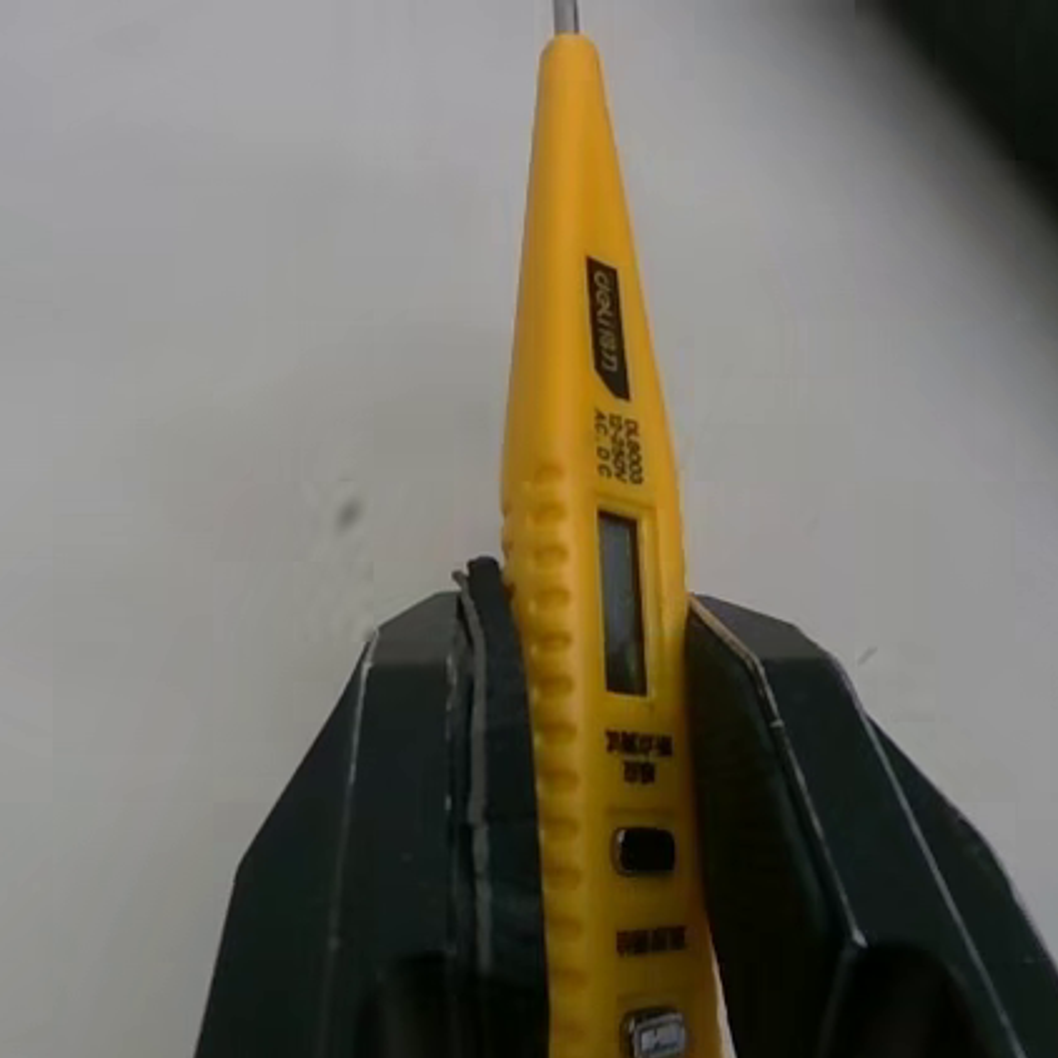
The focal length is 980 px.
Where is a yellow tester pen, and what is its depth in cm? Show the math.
Position in the image: (575, 377)
Endpoints: (504, 583), (686, 568)
Size in pixels = sqrt((686 - 504)^2 + (583 - 568)^2) = 183 px
Actual size: about 1.7 cm
Depth = focal length * actual size / size in pixels = 980 * 1.7 / 183 = 9.1 cm
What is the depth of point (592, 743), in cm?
8.1
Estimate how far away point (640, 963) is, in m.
0.077
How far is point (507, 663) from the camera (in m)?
0.077
